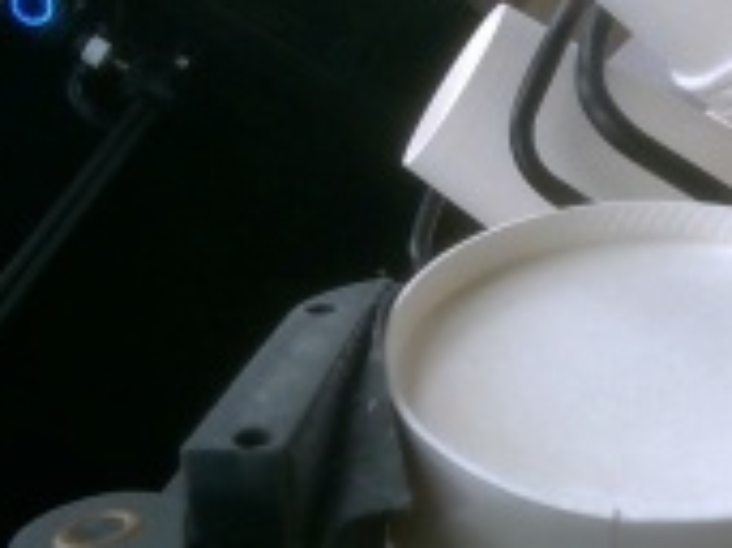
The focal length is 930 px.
camera to the spot at pixel (100, 122) distance pls
In meters, please. Answer in a sentence.
Seen from the camera, the spot at pixel (100, 122) lies at a depth of 1.559 m.
Report the depth value at the cup at pixel (669, 477). In meters, please. Answer in a sentence.
From where the picture was taken, the cup at pixel (669, 477) is about 0.070 m away.
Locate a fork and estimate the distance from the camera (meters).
I can't find the fork in this picture.
I'd like the distance from the camera to the spot at pixel (562, 109). In meters, please. Answer in a sentence.
In this image, the depth of the spot at pixel (562, 109) is roughly 0.236 m.
